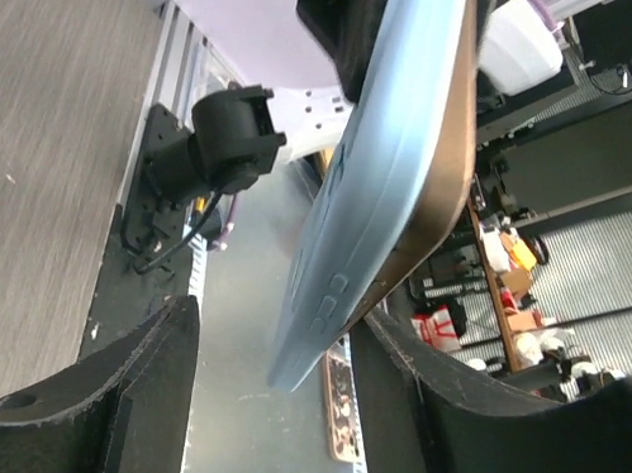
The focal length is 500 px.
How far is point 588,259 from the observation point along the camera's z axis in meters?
4.086

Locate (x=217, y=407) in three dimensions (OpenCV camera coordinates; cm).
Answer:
(-10.0, 17.3, 49.3)

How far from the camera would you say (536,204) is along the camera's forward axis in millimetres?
4450

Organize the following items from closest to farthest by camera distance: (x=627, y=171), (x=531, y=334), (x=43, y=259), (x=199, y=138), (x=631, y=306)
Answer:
(x=43, y=259) < (x=199, y=138) < (x=531, y=334) < (x=631, y=306) < (x=627, y=171)

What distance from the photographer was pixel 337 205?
9.2 centimetres

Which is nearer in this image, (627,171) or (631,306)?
(631,306)

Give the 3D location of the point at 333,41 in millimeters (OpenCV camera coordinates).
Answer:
(5, -60, 155)

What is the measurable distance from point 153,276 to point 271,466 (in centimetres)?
24.8

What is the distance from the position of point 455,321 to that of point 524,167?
1.675 meters

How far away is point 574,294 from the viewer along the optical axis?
4051 mm

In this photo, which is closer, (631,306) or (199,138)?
(199,138)

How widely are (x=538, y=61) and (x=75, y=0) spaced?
17.90 inches

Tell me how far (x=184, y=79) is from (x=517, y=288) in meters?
2.654

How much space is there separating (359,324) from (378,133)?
0.057m

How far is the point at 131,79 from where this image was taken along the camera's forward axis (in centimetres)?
54.6

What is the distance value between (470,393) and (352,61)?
82mm

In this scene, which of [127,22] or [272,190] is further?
[272,190]

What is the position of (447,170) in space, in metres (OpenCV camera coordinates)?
(0.022, -0.011, 0.084)

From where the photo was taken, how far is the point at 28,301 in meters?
0.349

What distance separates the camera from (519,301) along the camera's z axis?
2.927 m

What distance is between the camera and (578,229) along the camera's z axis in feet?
13.753

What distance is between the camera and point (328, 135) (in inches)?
18.36

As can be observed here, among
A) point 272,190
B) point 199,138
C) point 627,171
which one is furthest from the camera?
point 627,171
